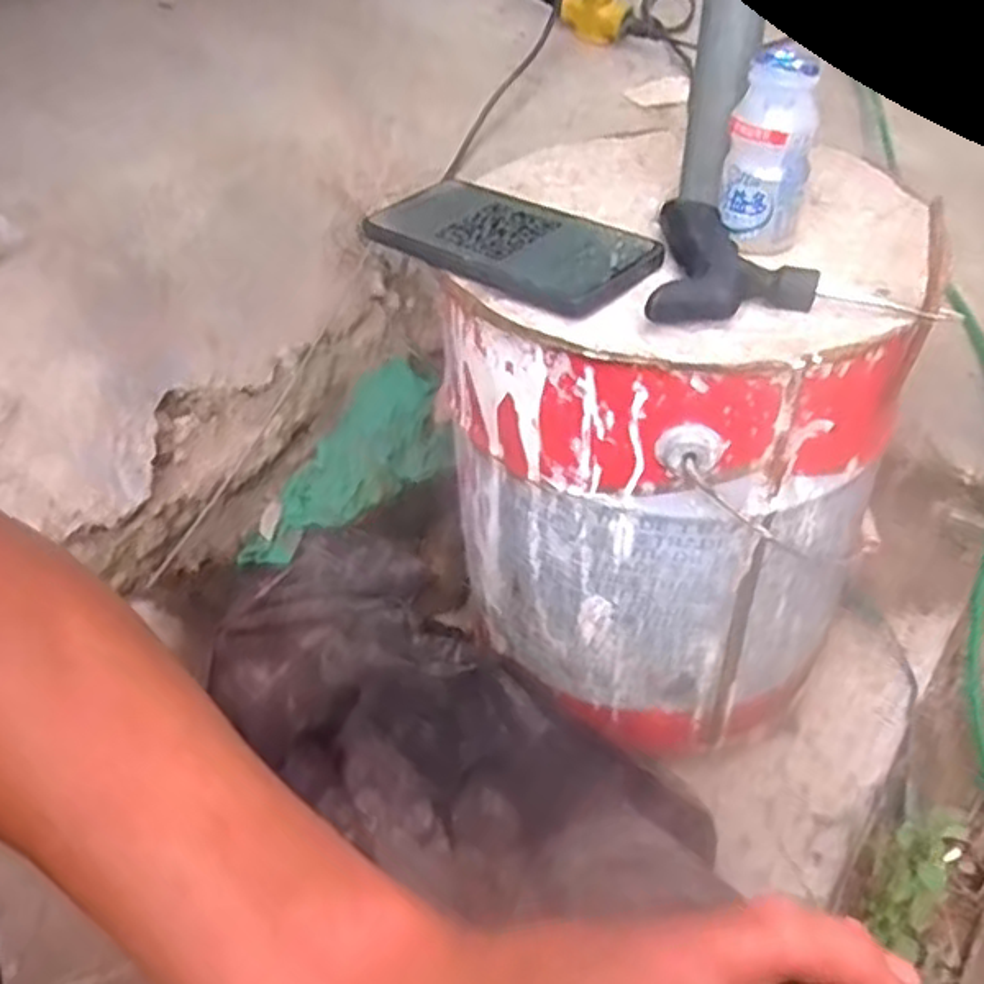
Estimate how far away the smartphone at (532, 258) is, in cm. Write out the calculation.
Opposite edges: (381, 209), (636, 285)
Physical size parallel to the image plane ≈ 14.5 cm
Apparent size = √((636 − 381)² + (285 − 209)²) = 266 px
Focal length ≈ 930 px
Distance from the camera = focal length × physical size ÷ apparent size = 930 × 14.5 ÷ 266 = 50.7 cm
